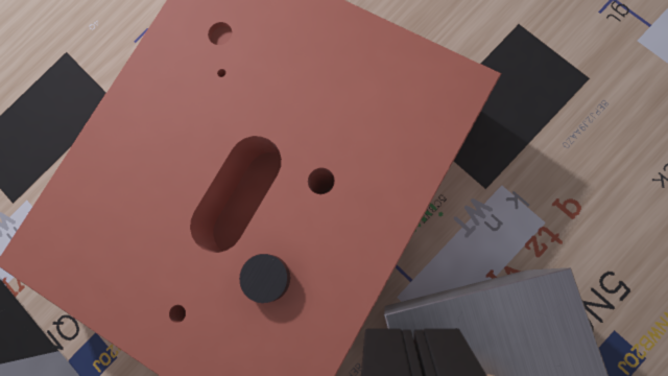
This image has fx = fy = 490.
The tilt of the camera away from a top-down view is 12°.
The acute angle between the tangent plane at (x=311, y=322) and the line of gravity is 90°.
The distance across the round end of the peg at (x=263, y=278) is 2 cm.
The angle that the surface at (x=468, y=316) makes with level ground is 0°.
